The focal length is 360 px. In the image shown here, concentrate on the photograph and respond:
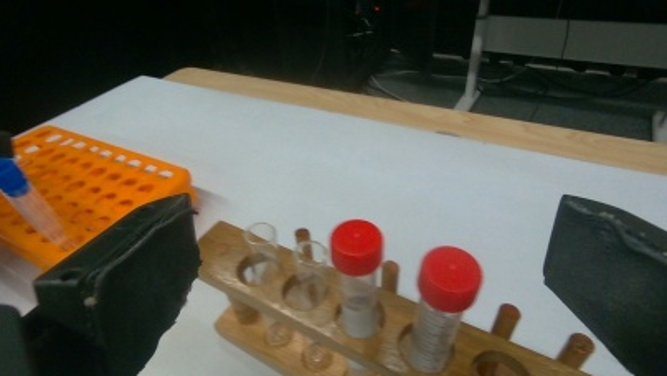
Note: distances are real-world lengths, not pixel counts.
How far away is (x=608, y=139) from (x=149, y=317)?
508 millimetres

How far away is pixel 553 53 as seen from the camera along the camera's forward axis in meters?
1.452

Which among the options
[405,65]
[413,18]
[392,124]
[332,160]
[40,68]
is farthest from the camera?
[405,65]

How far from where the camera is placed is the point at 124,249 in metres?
0.062

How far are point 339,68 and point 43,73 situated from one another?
110.4 centimetres

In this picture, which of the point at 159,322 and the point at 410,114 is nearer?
the point at 159,322

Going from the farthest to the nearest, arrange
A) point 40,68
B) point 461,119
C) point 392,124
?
point 40,68
point 461,119
point 392,124

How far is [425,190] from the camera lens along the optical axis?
0.349 metres

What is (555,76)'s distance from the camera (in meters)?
1.828

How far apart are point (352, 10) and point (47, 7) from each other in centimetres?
126.8

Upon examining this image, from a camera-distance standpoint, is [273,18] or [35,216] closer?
[35,216]

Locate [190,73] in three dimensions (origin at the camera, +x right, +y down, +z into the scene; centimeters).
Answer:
(-27.7, -22.3, 69.2)

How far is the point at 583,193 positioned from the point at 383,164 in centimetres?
18.8

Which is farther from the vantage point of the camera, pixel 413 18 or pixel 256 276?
pixel 413 18

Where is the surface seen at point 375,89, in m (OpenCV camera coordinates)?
(0.221, -0.518, 1.888)

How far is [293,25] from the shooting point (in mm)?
1520

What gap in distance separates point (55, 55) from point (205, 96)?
855mm

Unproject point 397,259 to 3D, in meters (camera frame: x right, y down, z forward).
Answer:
(0.051, 0.058, 0.289)

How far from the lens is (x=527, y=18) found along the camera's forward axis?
1.420 meters

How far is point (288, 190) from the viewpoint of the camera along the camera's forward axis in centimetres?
36.7

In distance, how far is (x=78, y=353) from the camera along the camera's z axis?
5.6 cm

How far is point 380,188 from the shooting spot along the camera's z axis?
0.357 metres

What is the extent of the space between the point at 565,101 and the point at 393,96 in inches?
30.91
